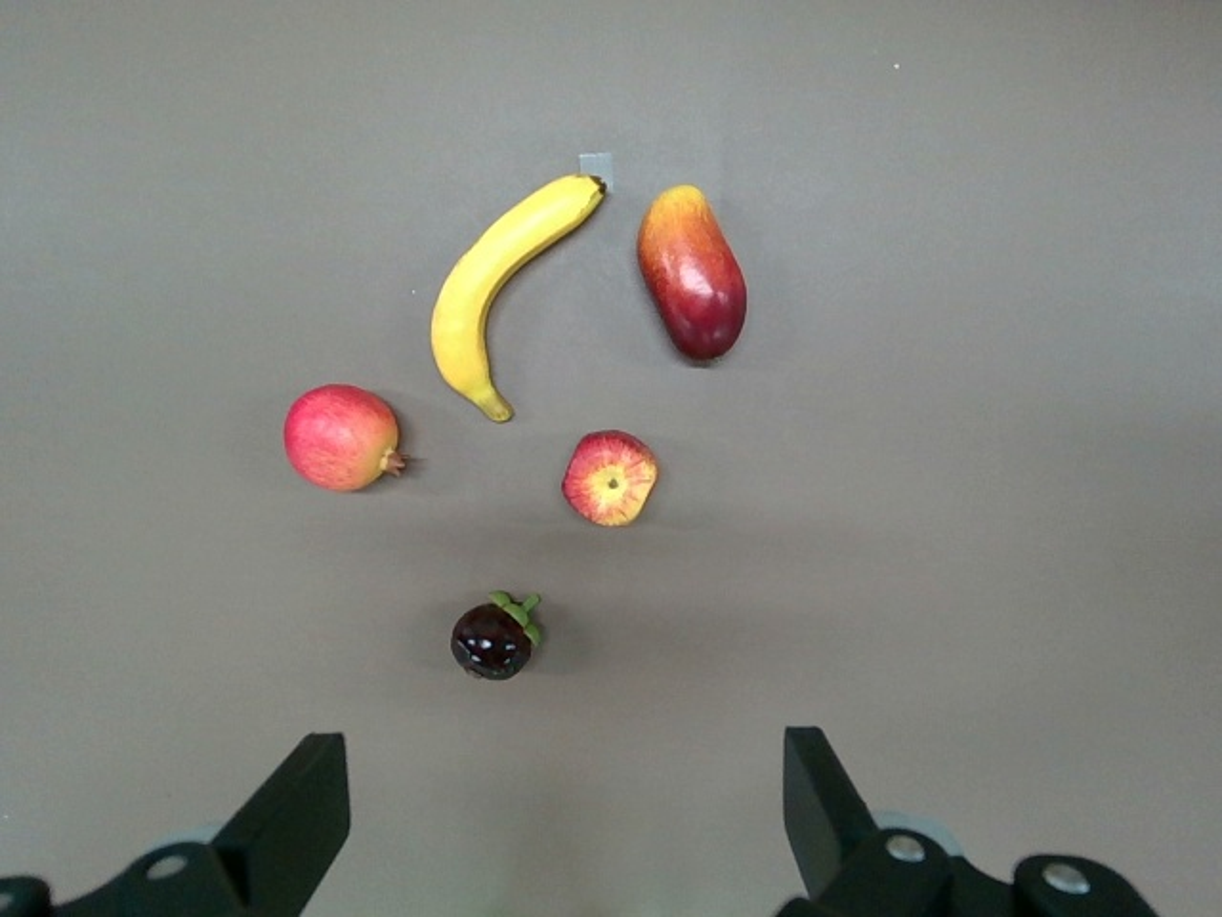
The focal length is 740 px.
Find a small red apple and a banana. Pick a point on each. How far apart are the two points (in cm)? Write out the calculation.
Small red apple: pixel (613, 467), depth ≈ 52.0 cm
Banana: pixel (558, 209), depth ≈ 51.3 cm
Gap in the image plane ≈ 18.3 cm
Depth gap = 52.0 - 51.3 = 0.7 cm
Distance = √(gap in the image plane² + depth gap²) = √(18.3² + 0.7²) = 18.3 cm
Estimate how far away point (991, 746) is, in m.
0.617
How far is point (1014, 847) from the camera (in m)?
0.633
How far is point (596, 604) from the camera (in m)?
0.599
